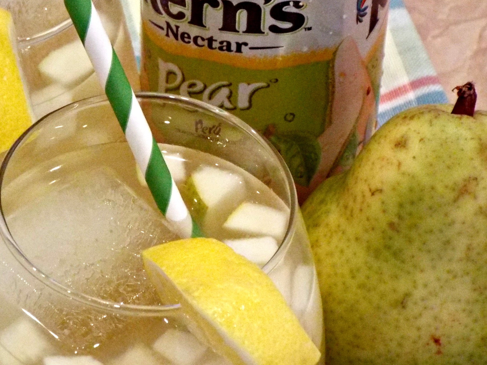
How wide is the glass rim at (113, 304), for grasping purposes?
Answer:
7 cm.
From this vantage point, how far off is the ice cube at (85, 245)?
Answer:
34 cm.
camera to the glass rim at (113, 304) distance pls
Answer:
31 cm.
